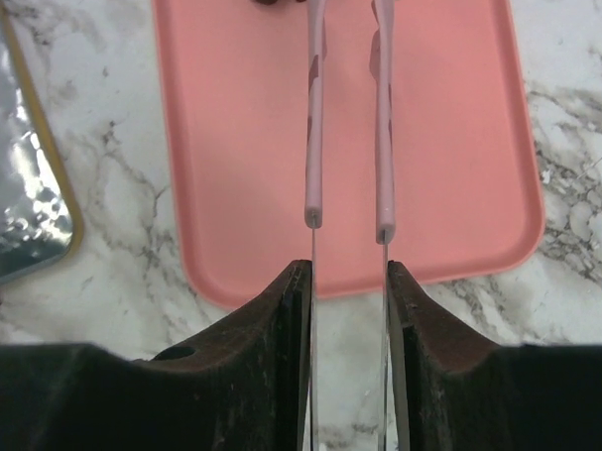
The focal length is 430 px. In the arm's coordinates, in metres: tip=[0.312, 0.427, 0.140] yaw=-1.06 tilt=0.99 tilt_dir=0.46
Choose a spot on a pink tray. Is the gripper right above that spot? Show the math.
Pink tray: at (232, 42)
Spot straight below the gripper: (345, 269)
Error right in the image: about -0.071 m
Error up in the image: about 0.144 m
Image right, in the arm's axes = (cos(yaw), sin(yaw)) = (cos(-1.06), sin(-1.06)) = (0.489, -0.872)
Image up, in the arm's axes = (-sin(yaw), cos(yaw)) = (0.872, 0.489)
Move = error right * image right + error up * image up = -0.071 * (0.489, -0.872) + 0.144 * (0.872, 0.489) = (0.091, 0.132) m
Target = tip + move = (0.312, 0.427) + (0.091, 0.132) = (0.403, 0.559) m
Length of the move = sqrt(0.091^2 + 0.132^2) = 0.160 m
Lined up (within 0.02 m)? 0.160 >= 0.02, so no
